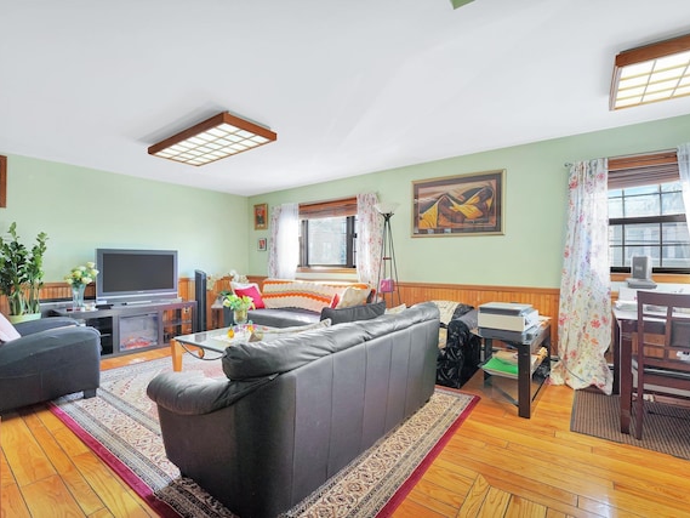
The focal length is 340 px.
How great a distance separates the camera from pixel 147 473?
1803 mm

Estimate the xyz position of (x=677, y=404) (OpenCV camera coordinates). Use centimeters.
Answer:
(259, 113, 261)

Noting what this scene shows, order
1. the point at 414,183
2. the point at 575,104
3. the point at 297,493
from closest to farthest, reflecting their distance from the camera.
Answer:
the point at 297,493 → the point at 575,104 → the point at 414,183

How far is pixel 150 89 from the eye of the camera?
2.38 m

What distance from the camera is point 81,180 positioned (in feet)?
14.2

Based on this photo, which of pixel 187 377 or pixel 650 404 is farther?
pixel 650 404

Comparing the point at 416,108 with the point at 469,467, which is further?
the point at 416,108

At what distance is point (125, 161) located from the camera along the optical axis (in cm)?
414

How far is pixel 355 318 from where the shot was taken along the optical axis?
236 centimetres

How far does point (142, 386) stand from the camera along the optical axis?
10.0 ft

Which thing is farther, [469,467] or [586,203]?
[586,203]

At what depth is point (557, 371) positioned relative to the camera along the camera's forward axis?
126 inches

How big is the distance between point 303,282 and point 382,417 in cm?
317

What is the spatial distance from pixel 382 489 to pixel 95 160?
4.65 m

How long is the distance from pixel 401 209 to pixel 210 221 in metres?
3.31

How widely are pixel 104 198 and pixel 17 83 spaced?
97.3 inches

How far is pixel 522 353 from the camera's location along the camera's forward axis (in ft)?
8.45

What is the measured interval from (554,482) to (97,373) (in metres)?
3.30

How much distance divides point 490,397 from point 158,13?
341cm

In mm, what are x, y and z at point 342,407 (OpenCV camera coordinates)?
(-11, 739, 1684)

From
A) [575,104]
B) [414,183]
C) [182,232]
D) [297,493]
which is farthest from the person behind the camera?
[182,232]

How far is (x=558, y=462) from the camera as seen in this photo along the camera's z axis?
1.93 metres

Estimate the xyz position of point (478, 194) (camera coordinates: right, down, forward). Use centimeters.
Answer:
(149, -72, 376)
